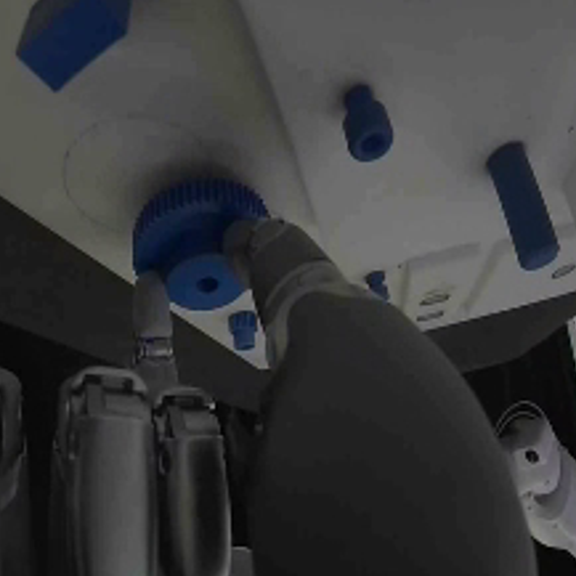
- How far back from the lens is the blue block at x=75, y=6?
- about 0.051 m
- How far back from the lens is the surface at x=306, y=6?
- about 0.076 m
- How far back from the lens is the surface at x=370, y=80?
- about 0.097 m
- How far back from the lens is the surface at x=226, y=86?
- about 0.105 m
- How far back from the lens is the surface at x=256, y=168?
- about 0.139 m
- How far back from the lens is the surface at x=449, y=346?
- about 0.466 m
